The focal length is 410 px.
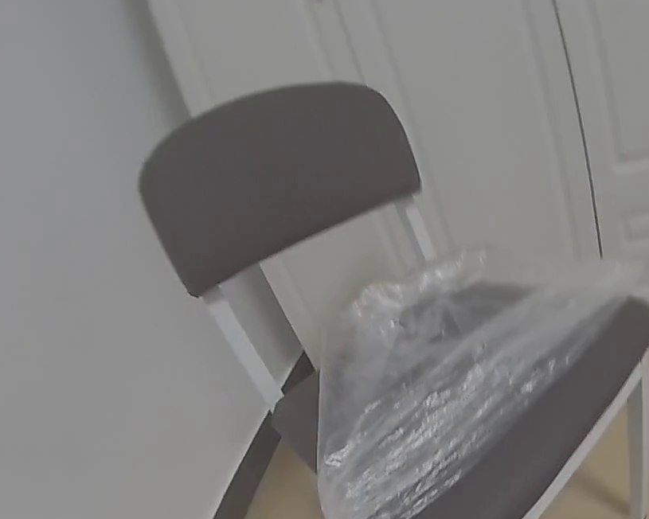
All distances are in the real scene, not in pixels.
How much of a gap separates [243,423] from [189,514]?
12.42 inches

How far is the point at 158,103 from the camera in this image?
1.16 meters

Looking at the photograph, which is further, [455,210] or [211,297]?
[455,210]

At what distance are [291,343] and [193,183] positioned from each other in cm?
92.1

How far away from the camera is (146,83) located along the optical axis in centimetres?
109.6

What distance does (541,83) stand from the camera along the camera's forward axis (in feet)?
2.39

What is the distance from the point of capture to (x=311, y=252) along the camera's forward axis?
1.01 metres

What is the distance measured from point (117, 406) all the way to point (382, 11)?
3.077 feet

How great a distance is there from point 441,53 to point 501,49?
115 millimetres

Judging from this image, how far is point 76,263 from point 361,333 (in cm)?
69.3

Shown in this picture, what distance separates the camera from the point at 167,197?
1.646 feet

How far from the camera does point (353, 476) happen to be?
277 millimetres

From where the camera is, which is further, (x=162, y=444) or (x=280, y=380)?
(x=280, y=380)

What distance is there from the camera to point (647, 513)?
1.524 ft

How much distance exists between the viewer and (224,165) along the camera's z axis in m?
0.53

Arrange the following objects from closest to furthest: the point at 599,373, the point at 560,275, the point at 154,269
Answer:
1. the point at 599,373
2. the point at 560,275
3. the point at 154,269

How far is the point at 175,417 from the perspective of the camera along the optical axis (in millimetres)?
936

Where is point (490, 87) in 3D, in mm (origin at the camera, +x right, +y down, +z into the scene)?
(305, -354, 765)

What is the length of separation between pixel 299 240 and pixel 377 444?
0.34 metres

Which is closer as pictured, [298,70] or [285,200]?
[285,200]

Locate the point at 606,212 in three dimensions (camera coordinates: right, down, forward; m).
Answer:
(0.585, -0.129, 0.756)

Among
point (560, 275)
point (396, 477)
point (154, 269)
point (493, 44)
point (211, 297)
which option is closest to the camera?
point (396, 477)

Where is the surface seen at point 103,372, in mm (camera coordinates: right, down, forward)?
(-467, 207, 824)
